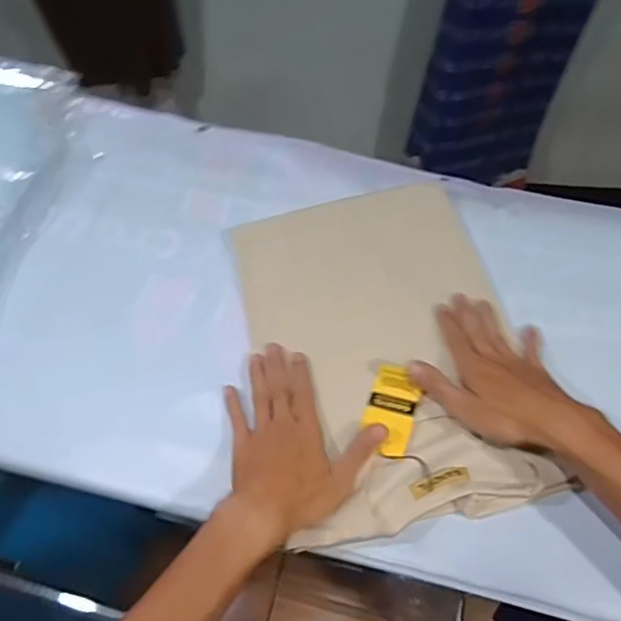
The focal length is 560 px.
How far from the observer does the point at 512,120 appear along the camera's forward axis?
1563mm

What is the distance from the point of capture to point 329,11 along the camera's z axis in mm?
1570

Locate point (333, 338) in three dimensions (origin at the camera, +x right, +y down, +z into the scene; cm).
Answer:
(2.5, 3.1, 60.7)

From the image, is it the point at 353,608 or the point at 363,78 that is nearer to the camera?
the point at 353,608

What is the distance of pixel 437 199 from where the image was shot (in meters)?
0.60

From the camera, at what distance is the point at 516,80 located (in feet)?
4.76

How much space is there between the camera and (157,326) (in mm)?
599

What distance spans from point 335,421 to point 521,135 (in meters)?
1.35

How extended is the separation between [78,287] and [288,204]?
0.26m

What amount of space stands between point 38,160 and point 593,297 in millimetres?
678

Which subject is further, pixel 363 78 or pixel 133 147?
pixel 363 78

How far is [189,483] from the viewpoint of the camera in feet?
1.65

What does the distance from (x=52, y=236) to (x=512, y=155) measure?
4.621 ft

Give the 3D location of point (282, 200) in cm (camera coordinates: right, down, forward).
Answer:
(-3.5, -13.5, 68.4)

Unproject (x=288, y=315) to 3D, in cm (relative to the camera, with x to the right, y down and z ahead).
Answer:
(-2.4, 0.5, 60.4)

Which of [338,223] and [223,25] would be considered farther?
[223,25]

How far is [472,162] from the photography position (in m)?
1.60

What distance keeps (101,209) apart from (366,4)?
1.20 meters

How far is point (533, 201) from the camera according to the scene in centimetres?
67.3

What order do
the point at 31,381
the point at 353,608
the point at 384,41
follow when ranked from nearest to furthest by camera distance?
the point at 31,381, the point at 353,608, the point at 384,41

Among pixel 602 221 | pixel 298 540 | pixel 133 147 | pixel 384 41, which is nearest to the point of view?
pixel 298 540

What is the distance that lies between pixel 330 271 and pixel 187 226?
0.19 meters

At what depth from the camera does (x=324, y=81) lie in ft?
5.60
